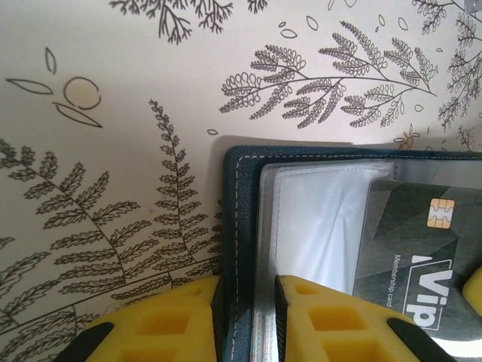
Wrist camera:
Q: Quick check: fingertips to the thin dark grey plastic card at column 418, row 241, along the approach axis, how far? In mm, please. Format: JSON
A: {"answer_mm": 24}
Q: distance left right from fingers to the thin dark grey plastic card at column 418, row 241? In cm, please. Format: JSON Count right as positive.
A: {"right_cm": 6.7}
